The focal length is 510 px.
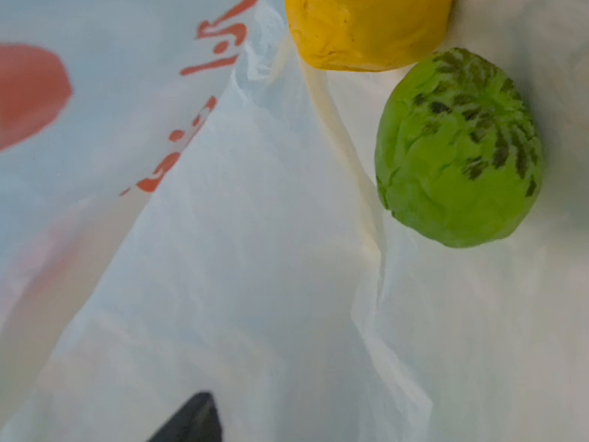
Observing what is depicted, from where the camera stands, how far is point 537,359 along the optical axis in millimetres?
244

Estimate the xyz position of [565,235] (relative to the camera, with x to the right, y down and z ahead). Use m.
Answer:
(0.112, 0.007, 0.194)

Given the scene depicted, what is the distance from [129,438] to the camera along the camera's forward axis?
0.636 meters

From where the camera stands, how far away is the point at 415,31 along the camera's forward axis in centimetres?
21.0

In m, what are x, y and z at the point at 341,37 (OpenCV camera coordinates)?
(0.020, -0.073, 0.208)

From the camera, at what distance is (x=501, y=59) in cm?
19.5

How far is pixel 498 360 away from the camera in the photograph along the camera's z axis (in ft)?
0.926

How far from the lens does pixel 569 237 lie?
192mm

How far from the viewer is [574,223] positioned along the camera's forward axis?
0.187 meters

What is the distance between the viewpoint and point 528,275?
0.228m

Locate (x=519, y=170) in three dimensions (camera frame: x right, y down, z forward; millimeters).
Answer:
(82, -17, 171)

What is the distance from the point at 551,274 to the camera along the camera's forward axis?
0.691 ft
